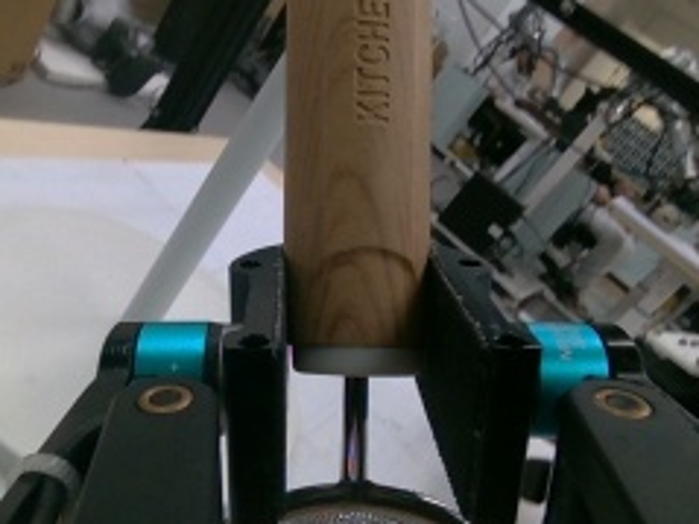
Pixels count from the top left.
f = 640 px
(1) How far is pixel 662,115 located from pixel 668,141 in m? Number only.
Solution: 0.23
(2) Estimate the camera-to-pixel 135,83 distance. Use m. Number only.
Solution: 2.33
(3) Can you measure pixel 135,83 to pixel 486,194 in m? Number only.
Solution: 1.71
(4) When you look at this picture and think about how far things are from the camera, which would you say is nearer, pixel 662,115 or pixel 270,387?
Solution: pixel 270,387
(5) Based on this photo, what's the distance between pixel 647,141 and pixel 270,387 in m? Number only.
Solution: 3.78
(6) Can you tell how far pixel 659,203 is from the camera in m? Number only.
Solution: 3.46
